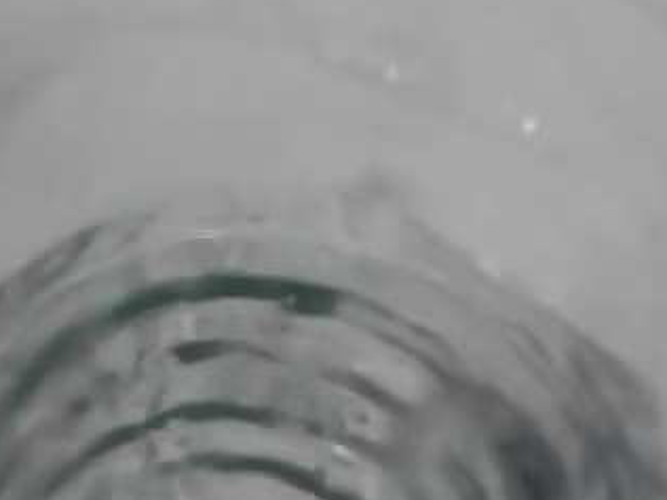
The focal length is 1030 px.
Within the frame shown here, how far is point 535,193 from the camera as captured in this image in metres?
0.326

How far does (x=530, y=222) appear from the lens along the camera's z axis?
0.318 meters

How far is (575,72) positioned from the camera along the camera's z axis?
363 millimetres

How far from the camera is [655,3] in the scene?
0.387m

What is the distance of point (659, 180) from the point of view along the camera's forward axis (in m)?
0.330

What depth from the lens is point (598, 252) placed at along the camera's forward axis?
1.021ft

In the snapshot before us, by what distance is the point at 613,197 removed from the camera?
1.067 ft
